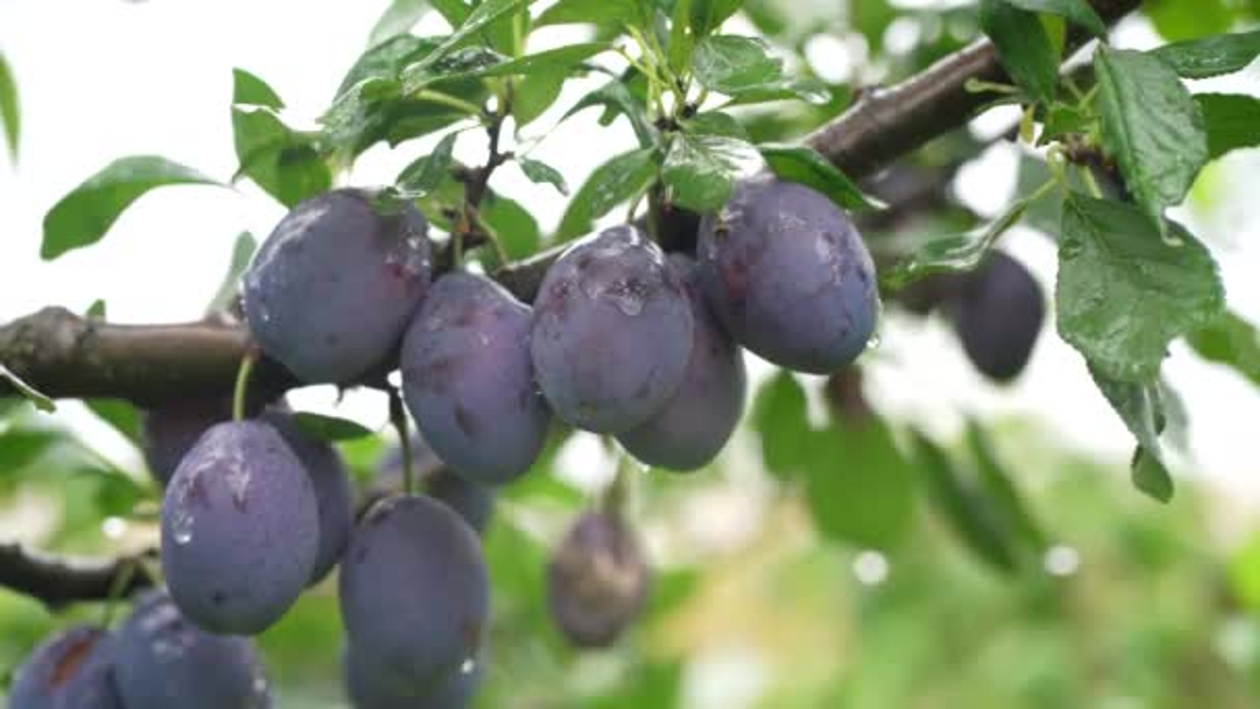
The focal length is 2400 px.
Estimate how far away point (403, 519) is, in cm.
55.6
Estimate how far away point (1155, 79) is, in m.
0.478
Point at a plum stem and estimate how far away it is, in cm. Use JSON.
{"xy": [403, 442], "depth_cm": 56.6}
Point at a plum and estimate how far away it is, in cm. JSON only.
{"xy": [239, 529], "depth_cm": 50.5}
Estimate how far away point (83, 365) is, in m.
0.546
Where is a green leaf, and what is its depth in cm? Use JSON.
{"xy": [502, 65], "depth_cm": 47.2}
